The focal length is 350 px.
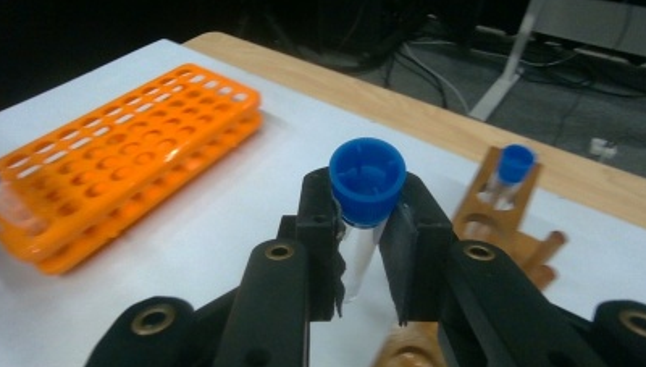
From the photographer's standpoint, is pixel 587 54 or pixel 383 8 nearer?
pixel 383 8

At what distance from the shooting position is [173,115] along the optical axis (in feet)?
1.124

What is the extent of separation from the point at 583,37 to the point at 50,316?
67.96 inches

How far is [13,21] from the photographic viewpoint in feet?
2.781

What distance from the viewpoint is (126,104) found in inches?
14.01

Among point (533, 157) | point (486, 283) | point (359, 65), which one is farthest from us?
point (359, 65)

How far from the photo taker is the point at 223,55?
0.565 meters

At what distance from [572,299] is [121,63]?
60.8cm

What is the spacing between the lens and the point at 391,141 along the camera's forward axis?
0.381 m

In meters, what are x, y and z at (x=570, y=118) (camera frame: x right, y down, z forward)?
(1.003, -0.261, 1.403)

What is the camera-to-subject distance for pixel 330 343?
240mm

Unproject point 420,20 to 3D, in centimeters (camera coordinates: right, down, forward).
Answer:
(54.4, -90.8, 193.2)

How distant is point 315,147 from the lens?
37.7cm

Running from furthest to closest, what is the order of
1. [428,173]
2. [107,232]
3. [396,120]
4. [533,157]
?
[396,120]
[428,173]
[107,232]
[533,157]

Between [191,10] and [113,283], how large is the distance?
137.4 cm

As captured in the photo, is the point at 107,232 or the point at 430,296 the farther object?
the point at 107,232

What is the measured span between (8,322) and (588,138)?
1.659 meters

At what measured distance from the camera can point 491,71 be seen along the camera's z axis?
1669 millimetres

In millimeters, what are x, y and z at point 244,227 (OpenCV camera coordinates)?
(-69, 38, 308)

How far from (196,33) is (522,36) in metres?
1.327

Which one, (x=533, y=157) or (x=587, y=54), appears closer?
(x=533, y=157)

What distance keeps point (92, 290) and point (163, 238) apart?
2.46 inches

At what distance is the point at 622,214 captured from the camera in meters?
0.331
